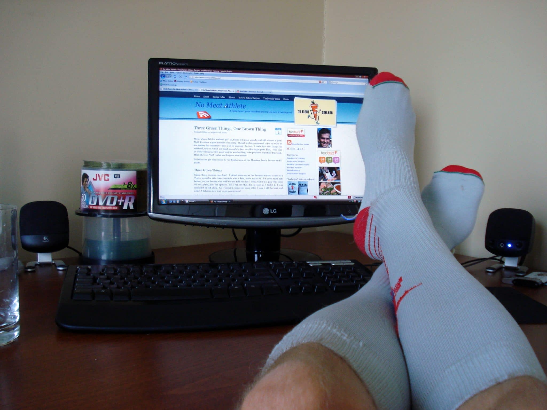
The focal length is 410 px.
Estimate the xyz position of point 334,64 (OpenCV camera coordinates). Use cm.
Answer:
(20, -46, 133)

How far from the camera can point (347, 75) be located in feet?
2.90

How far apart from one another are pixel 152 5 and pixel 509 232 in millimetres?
962

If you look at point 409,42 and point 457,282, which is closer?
point 457,282

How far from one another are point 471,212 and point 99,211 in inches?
28.1

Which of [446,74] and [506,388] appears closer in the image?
[506,388]

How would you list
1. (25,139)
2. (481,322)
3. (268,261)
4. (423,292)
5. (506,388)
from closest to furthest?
1. (506,388)
2. (481,322)
3. (423,292)
4. (268,261)
5. (25,139)

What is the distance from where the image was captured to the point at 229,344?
1.53 feet

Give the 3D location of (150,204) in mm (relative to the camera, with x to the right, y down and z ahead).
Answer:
(-248, -1, 820)

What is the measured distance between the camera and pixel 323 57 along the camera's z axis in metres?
1.36

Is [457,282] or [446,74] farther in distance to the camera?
[446,74]

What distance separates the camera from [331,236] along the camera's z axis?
121cm

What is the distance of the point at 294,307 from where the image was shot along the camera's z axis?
535 mm

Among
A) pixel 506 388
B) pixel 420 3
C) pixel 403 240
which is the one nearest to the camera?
pixel 506 388

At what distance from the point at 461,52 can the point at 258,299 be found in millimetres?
772

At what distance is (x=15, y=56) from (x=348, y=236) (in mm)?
928

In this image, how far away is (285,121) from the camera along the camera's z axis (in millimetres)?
863

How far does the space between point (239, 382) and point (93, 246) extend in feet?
1.80

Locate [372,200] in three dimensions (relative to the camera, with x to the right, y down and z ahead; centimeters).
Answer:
(18, -1, 73)

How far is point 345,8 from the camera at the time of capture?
127 centimetres

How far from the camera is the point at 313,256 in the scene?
91cm

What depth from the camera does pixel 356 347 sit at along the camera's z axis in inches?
14.3

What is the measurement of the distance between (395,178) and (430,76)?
44cm
